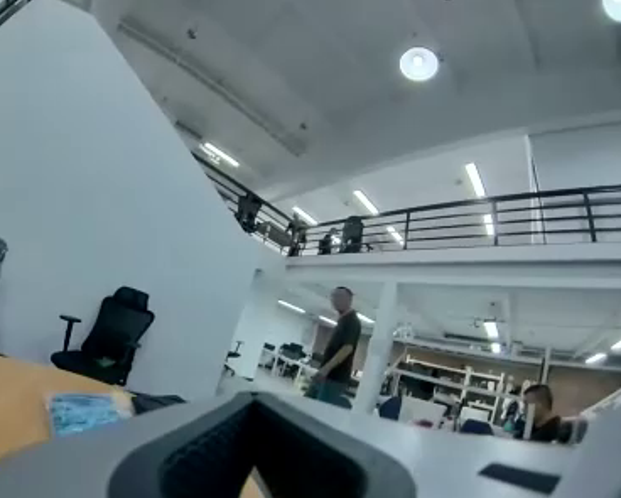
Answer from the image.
How distant is the blue packet at (90, 412) from the spot at (162, 186)? Report lengths in m. 2.25 meters
Depth-wise, the spot at (162, 186) or the spot at (405, 90): which comes first? The spot at (162, 186)
How far is the blue packet at (90, 412) from me, looking through this camera? Report lengths in m. 0.39 meters
distance the spot at (124, 93) and the spot at (199, 198)
Report lengths in m. 1.33 meters
How far away does the spot at (124, 93) sit from the point where this was shot? Report lengths in m. 1.86 meters
Of the spot at (176, 375) and the spot at (31, 284), which one is farther from the camera? The spot at (176, 375)
Now determine: the spot at (73, 270) or the spot at (199, 198), which is farther from the camera? The spot at (199, 198)
